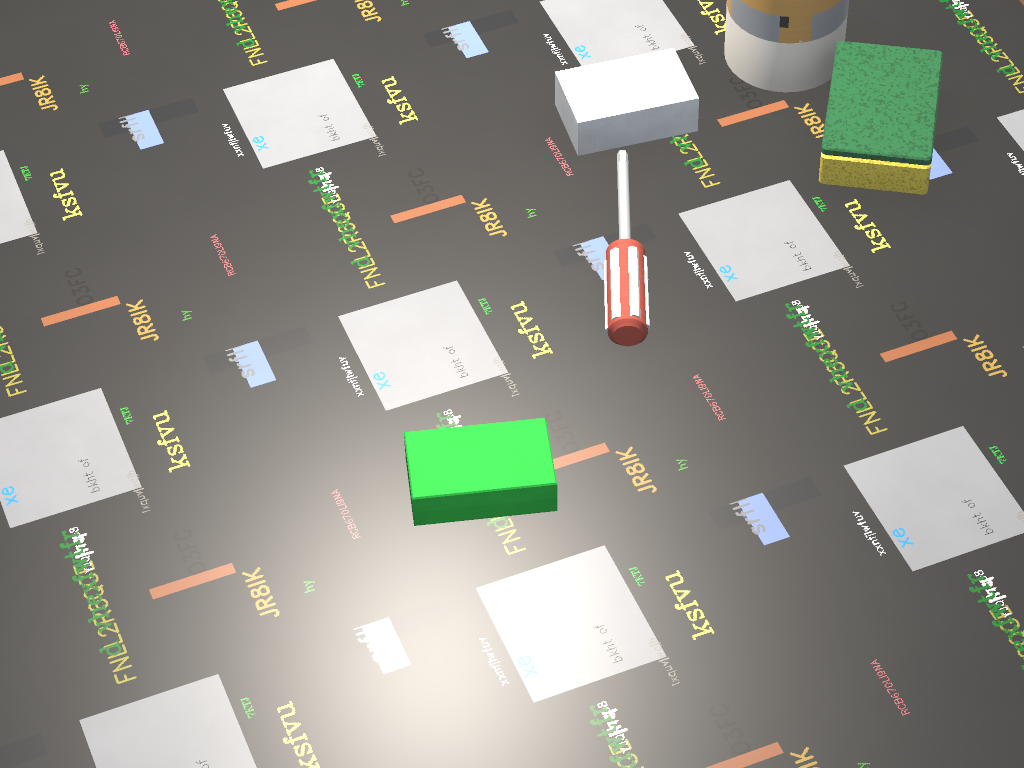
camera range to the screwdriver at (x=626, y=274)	1.51 metres.
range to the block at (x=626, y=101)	1.61 metres.
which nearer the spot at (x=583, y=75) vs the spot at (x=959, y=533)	The spot at (x=959, y=533).
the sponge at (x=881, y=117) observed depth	1.59 metres.
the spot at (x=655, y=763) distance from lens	1.31 metres.
